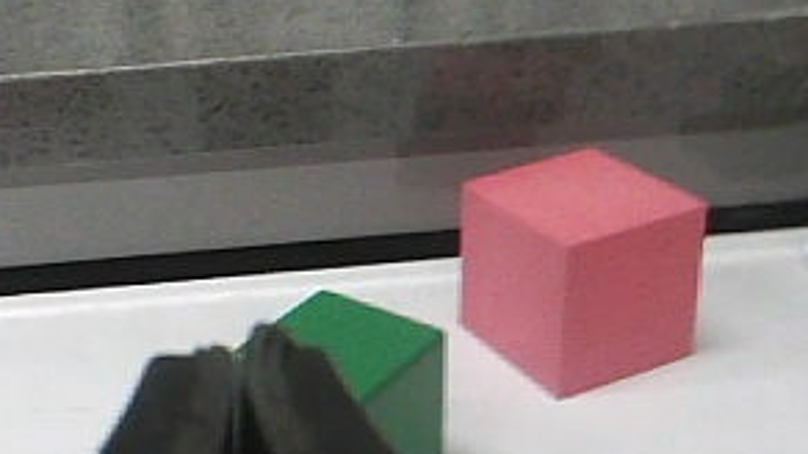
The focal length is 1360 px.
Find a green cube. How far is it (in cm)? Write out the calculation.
Position in the image: (377, 372)
Edge pixels: (324, 291), (444, 421)
Apparent span = √((444 − 324)² + (421 − 291)²) = 177 px
True span ≈ 5.5 cm
Distance from the camera = focal length × true span ÷ apparent span = 1360 × 5.5 ÷ 177 = 42.3 cm
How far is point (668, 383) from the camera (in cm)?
46.6
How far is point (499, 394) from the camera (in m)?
0.464
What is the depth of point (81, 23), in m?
0.561
